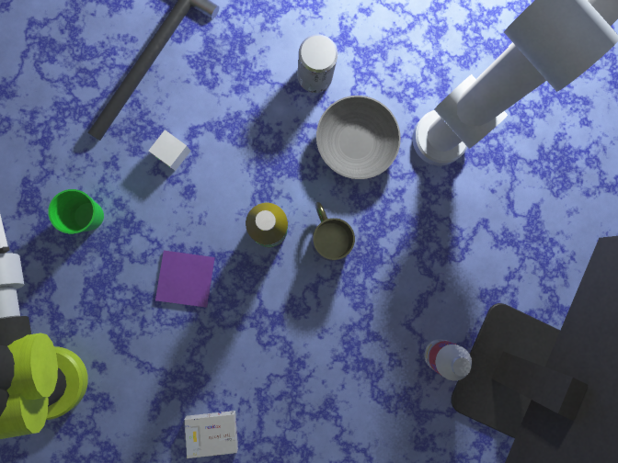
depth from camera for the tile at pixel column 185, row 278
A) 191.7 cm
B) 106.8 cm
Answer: B) 106.8 cm
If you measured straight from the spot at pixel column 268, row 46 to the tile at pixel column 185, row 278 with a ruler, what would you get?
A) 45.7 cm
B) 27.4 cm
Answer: A) 45.7 cm
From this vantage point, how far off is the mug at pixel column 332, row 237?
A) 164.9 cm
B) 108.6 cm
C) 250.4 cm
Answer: B) 108.6 cm
